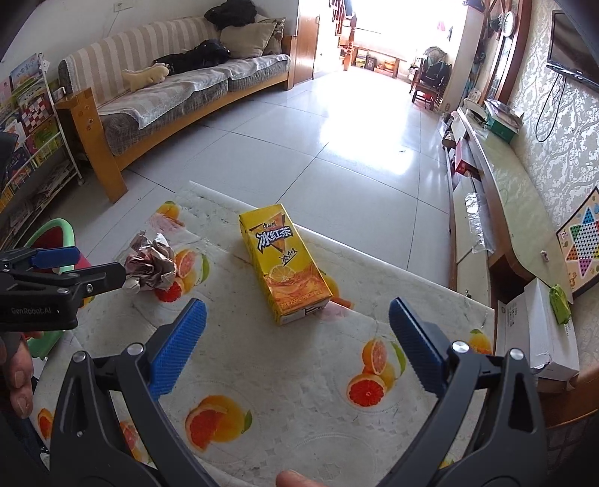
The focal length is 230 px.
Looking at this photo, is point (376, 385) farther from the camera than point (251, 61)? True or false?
false
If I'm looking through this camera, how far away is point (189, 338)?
8.9 centimeters
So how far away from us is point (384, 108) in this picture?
195.4 centimeters
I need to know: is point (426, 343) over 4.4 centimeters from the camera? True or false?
true
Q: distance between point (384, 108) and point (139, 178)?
219.4 centimeters
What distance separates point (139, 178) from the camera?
100.5 centimeters
